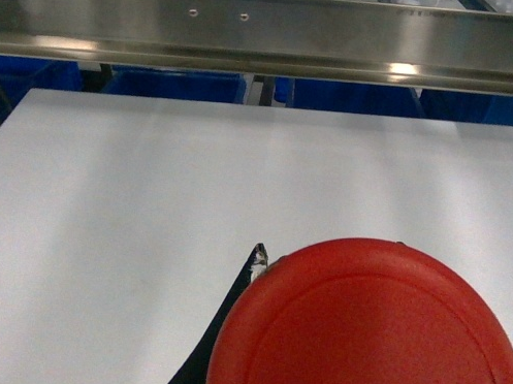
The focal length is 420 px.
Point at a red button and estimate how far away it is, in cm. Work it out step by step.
Location: (365, 342)
Edge pixels: (224, 321), (498, 321)
Size in the image = 498 - 224 = 274 px
Physical size ~ 4.7 cm
Distance = focal length * physical size / size in the image = 420 * 4.7 / 274 = 7.2 cm
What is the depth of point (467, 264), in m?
0.442
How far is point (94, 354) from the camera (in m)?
0.355
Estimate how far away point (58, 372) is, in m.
0.343
